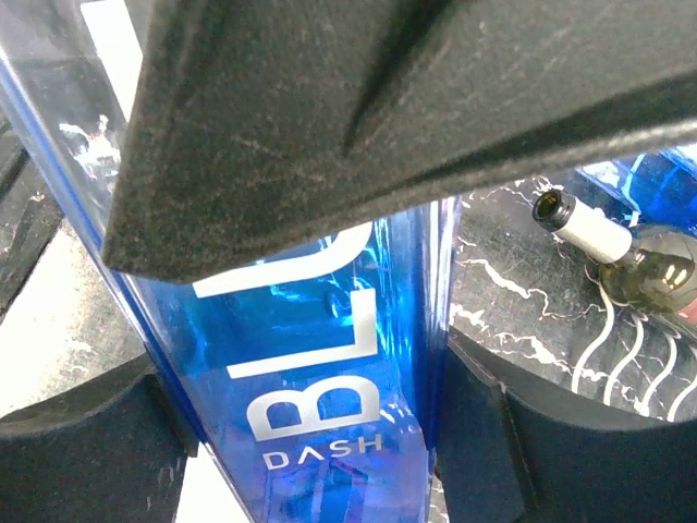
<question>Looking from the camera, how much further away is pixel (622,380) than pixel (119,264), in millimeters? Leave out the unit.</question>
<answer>355</answer>
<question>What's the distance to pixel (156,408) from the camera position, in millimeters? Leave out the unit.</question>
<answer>93</answer>
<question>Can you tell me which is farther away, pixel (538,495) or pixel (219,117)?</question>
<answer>pixel (538,495)</answer>
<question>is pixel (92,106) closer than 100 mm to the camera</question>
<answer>Yep</answer>
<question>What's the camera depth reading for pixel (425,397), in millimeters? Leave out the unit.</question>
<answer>108</answer>
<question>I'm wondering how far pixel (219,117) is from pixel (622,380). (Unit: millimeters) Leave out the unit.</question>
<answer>457</answer>
